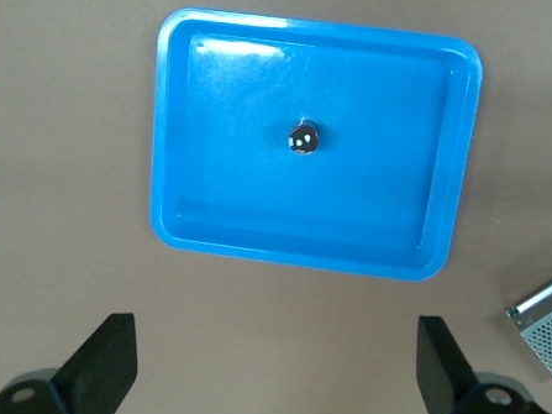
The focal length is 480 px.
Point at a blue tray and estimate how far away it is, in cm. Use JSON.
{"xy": [364, 204], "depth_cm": 54.9}
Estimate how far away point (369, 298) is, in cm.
57.5
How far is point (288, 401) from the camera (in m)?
0.614
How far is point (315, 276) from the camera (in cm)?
57.3
